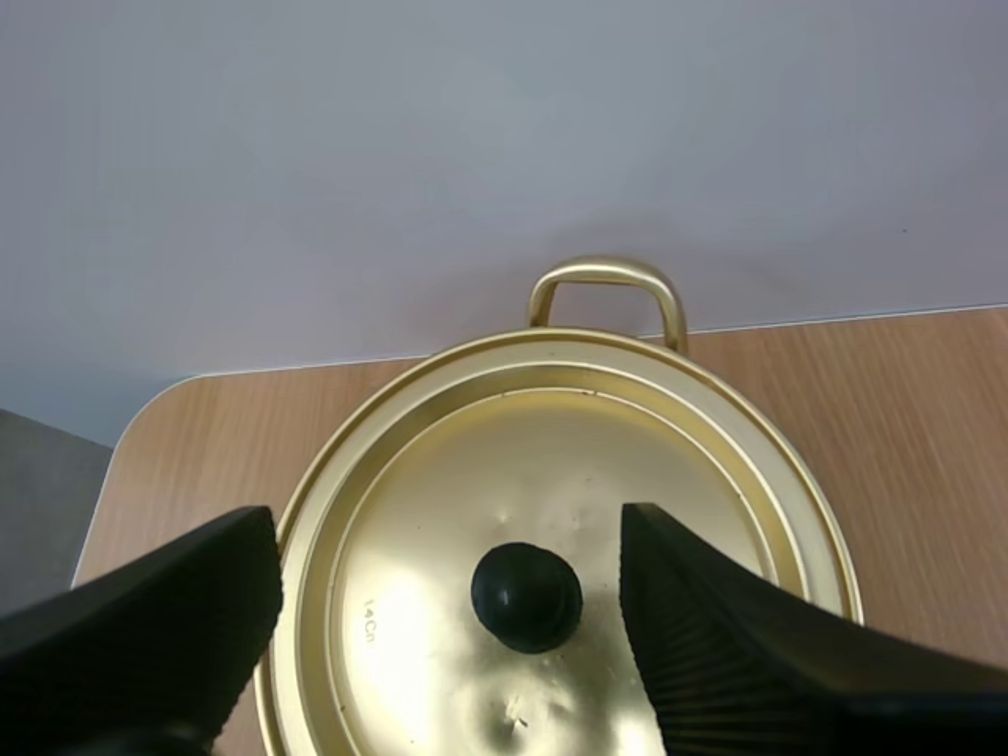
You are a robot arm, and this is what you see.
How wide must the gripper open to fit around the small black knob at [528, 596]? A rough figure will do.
Roughly 3cm.
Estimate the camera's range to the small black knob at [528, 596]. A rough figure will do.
Roughly 15cm from the viewpoint.
